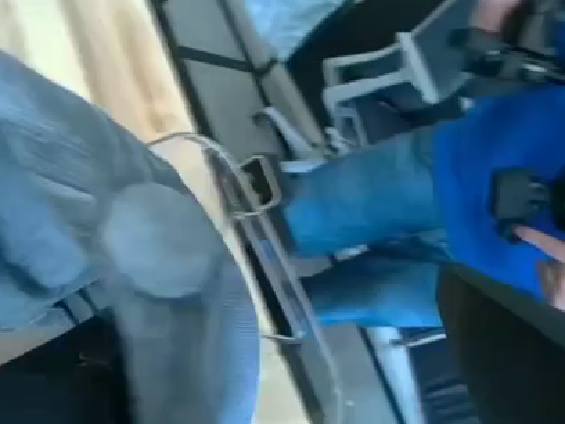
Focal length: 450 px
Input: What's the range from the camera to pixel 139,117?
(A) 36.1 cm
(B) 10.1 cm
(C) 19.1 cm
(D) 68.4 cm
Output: (A)
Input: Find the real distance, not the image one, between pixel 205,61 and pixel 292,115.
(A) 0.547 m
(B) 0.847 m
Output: (A)
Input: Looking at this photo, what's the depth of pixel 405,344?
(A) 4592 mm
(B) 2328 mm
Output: (B)
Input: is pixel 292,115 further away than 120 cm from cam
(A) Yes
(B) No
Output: (A)
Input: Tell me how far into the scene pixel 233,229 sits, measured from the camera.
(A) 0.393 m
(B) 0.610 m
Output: (A)
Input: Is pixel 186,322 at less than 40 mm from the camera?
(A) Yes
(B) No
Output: (B)
